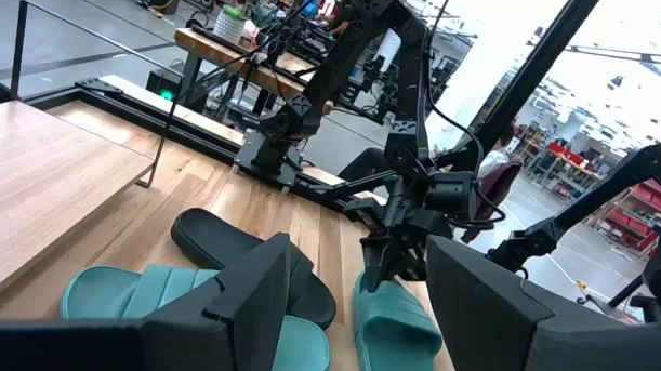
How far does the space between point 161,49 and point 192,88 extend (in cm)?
280.2

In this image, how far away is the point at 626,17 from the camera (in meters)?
4.211

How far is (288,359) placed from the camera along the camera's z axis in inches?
13.66

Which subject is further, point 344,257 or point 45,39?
point 45,39

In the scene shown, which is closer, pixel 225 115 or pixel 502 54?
pixel 225 115

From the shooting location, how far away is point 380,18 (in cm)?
57.8

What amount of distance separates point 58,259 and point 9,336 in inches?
16.33

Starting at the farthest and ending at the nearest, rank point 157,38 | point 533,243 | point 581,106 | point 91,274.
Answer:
point 581,106 → point 157,38 → point 533,243 → point 91,274

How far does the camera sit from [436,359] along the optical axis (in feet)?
1.638

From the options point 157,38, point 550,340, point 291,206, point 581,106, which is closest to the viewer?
point 550,340

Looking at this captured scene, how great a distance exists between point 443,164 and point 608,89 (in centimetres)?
522.0

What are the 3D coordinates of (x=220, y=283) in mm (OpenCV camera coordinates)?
(-22, 20, 71)

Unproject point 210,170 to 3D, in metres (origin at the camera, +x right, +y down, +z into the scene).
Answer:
(-0.224, -0.028, 0.653)

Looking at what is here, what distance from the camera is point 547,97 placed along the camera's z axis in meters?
4.827

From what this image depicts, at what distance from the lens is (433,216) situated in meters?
0.482

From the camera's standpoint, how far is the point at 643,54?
4.250m

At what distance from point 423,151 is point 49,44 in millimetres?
3411

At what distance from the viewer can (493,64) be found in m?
4.394

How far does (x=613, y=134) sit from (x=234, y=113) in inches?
194.68

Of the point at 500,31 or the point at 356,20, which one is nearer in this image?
the point at 356,20

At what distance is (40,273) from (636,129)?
19.556 ft

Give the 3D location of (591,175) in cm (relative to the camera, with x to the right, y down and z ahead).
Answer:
(363.9, -13.5, 484.1)

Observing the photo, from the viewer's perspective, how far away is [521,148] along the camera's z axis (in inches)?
203.99
